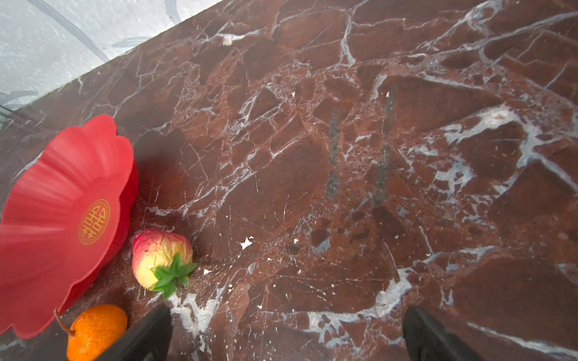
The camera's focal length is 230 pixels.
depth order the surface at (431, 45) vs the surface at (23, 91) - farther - the surface at (23, 91)
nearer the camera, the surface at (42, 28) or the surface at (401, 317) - the surface at (401, 317)
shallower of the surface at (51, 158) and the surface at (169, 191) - the surface at (169, 191)
